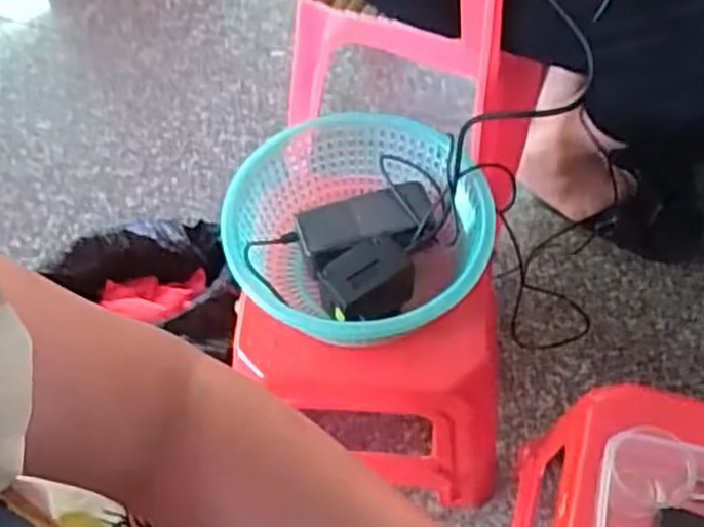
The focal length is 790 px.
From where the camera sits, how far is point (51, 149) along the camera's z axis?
4.222ft

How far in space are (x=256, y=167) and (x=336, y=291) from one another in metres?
0.152

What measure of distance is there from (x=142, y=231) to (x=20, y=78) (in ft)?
1.927

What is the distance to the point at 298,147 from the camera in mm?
799

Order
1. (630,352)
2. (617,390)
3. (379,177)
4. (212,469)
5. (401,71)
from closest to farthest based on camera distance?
(212,469) < (617,390) < (379,177) < (630,352) < (401,71)

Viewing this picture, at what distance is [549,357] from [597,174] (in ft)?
0.825

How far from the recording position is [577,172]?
1.066m

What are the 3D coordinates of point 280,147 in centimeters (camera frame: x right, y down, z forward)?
(-6.9, -11.3, 78.3)

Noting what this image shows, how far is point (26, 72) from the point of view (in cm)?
141.6

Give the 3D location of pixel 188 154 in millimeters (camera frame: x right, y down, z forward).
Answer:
(-258, -171, 1268)

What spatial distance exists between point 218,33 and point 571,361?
0.863 meters

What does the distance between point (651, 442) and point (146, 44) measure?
1.139m

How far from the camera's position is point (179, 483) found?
0.334 meters

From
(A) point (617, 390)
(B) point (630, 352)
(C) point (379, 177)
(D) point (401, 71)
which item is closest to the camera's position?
(A) point (617, 390)

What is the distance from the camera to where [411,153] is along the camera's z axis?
794 mm

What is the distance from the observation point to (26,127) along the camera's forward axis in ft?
4.314

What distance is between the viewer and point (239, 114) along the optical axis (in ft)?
4.301

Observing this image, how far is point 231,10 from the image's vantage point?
1458mm

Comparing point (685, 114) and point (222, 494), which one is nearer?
point (222, 494)

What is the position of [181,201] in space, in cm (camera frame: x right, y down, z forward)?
(-25.7, -9.2, 120.6)

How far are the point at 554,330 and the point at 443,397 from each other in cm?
38.7

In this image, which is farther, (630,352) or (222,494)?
(630,352)

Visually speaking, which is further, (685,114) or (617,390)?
(685,114)
